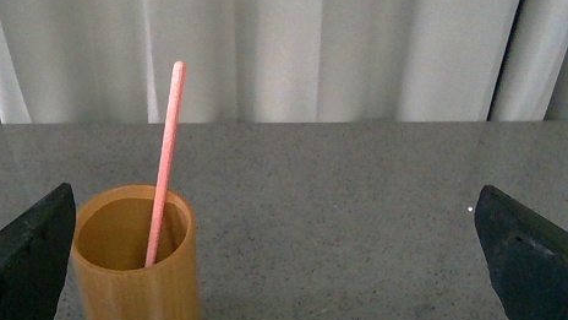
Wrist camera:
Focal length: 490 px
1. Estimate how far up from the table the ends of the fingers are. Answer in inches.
11.5
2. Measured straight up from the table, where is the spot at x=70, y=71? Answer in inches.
2.8
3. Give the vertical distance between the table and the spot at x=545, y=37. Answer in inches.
4.7
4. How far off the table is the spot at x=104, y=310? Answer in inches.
3.8
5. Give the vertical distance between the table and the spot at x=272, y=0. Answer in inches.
6.6
